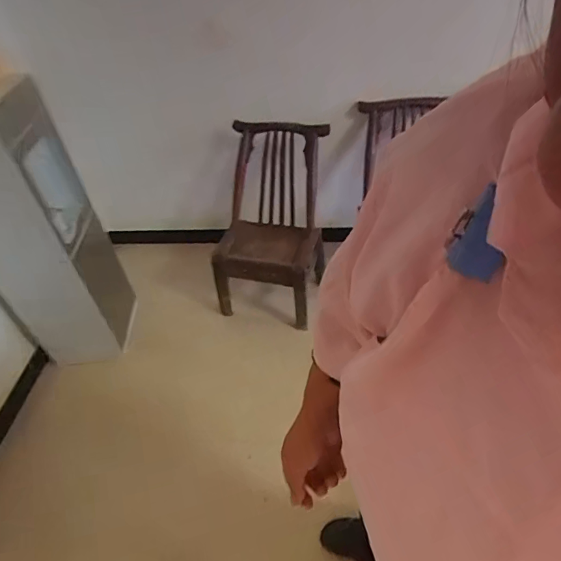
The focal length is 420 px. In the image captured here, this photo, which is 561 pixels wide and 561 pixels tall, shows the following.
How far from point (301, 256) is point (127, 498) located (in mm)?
1040

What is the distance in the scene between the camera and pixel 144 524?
4.113ft

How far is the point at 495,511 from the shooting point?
0.205 m

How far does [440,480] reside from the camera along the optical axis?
0.231m

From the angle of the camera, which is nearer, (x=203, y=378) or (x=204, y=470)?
(x=204, y=470)

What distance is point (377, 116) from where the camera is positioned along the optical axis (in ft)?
5.062

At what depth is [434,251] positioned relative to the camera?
22.9 centimetres

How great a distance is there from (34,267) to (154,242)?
1.069 meters

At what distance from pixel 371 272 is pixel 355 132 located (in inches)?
59.46

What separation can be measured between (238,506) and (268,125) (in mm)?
1357

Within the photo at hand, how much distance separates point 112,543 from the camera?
121.5 cm

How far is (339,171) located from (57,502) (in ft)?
5.007

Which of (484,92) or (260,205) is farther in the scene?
(260,205)

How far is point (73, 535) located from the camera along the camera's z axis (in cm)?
118.6

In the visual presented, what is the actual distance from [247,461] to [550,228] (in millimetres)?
1385

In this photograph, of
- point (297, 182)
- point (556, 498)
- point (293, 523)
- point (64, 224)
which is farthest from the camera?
point (297, 182)

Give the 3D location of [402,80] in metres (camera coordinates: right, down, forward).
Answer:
(0.419, -0.686, 1.441)

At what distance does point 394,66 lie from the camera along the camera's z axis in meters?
1.428

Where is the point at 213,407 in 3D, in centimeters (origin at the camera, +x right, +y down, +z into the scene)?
(-24.7, 47.1, 155.4)

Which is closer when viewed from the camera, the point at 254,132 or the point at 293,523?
the point at 293,523

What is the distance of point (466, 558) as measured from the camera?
0.221 meters

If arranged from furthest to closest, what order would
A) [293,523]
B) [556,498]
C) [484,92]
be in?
[293,523]
[484,92]
[556,498]

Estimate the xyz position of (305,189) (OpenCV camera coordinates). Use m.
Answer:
(0.105, -0.382, 1.754)
